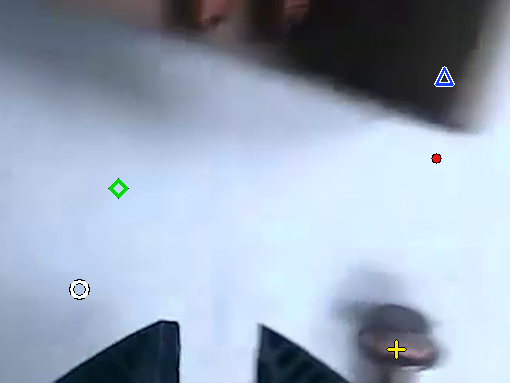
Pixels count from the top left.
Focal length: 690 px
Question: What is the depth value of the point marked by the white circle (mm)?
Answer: About 169 millimeters

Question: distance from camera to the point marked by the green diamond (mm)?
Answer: About 165 millimeters

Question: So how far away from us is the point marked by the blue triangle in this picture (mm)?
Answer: About 114 millimeters

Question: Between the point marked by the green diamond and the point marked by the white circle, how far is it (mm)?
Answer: About 27 millimeters

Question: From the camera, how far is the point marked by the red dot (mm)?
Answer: About 164 millimeters

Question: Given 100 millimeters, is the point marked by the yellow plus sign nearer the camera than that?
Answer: No

